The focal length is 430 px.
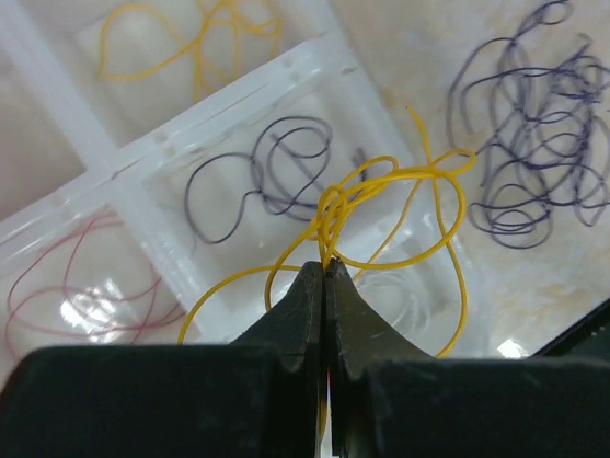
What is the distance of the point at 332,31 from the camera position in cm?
29.7

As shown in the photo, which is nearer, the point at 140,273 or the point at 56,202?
the point at 56,202

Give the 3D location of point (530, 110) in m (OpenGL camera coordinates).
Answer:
(0.200, 0.105, -0.366)

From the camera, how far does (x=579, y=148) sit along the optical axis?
377 millimetres

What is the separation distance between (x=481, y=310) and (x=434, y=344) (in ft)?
0.162

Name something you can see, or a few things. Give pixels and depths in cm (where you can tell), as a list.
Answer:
- tray (219, 102): 25.7 cm
- yellow strands (196, 45)

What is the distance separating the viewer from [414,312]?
1.206 feet

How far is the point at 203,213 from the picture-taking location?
0.338 m

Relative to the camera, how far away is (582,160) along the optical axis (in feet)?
1.243

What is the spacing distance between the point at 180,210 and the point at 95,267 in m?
0.078

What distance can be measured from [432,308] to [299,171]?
0.164 m

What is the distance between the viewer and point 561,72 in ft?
1.196

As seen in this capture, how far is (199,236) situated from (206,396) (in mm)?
316

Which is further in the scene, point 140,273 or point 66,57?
point 140,273

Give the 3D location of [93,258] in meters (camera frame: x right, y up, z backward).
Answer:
(-0.162, -0.022, -0.334)

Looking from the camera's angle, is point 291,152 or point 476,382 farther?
point 291,152

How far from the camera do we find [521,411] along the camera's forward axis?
0.030m

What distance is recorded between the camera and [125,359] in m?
0.035
